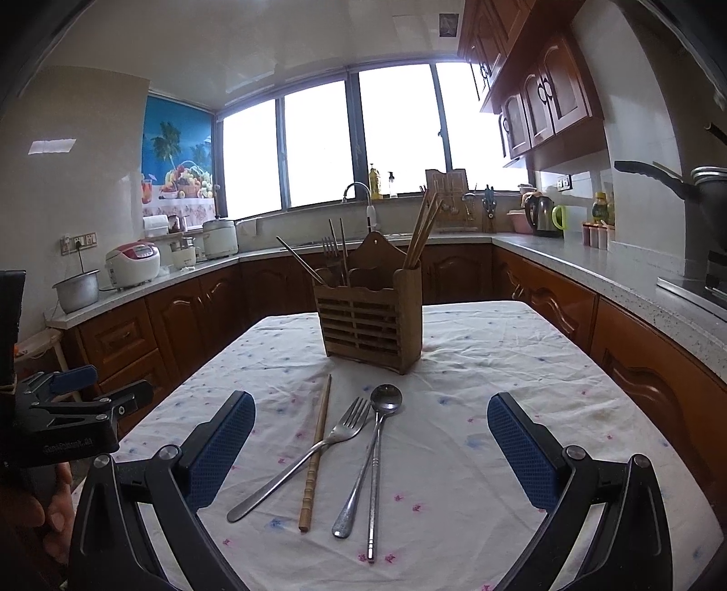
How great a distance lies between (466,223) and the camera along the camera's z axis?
1.607m

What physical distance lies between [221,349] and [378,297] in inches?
54.24

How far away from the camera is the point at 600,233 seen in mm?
725

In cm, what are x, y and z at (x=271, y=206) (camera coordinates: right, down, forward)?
(-83.9, -90.4, 218.3)

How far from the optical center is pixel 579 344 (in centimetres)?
47.0

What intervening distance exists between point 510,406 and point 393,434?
0.633 ft

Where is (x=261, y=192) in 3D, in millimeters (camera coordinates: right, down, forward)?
(-940, -1042, 2160)

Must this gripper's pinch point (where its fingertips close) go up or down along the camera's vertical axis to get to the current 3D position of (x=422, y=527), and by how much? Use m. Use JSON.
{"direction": "down", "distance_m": 0.120}

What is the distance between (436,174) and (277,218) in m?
1.236

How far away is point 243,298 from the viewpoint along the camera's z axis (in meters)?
1.635

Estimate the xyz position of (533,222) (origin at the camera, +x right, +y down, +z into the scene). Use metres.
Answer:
(0.892, -0.481, 1.271)

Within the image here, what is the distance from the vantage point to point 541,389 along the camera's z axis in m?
0.283

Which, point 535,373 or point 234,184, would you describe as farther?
point 234,184

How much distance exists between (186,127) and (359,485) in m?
2.693

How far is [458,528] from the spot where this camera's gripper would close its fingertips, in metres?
0.136

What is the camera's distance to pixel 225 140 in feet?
6.707

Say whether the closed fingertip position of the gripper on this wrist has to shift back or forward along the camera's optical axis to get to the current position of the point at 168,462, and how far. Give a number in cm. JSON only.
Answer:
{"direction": "back", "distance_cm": 7.3}

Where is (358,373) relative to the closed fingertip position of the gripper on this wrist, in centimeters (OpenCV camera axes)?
(-1.6, 5.0, 25.2)

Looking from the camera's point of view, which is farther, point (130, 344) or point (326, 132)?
point (326, 132)

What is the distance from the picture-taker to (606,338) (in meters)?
0.364

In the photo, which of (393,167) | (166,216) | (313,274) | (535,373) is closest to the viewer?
(535,373)

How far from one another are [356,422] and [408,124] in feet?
7.129

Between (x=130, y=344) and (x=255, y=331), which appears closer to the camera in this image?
(x=255, y=331)

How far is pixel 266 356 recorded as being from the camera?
458 millimetres

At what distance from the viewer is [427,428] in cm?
26.3

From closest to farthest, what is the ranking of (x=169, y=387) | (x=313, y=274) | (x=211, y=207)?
(x=313, y=274), (x=169, y=387), (x=211, y=207)

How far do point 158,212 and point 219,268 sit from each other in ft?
2.842
